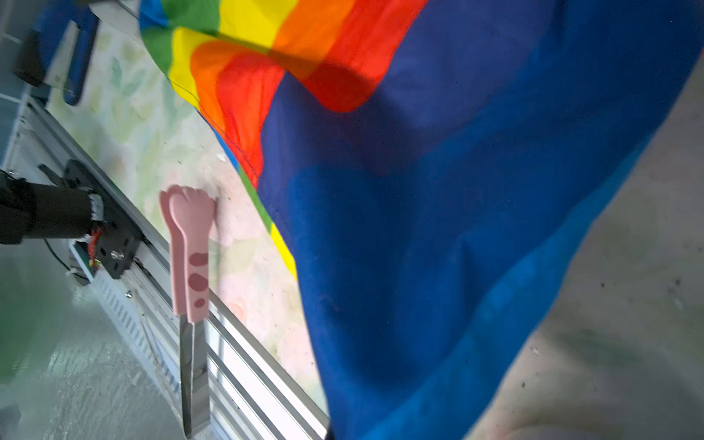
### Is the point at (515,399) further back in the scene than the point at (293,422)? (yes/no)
no

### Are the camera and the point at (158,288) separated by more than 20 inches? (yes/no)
no

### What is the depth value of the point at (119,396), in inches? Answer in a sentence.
The distance between the camera and the point at (119,396) comes out to 12.8 inches.

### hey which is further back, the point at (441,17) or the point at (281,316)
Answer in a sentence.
As for the point at (441,17) and the point at (281,316), the farther away is the point at (281,316).

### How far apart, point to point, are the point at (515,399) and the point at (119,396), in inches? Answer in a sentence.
As the crow flies, the point at (515,399) to the point at (119,396) is 18.1 inches.

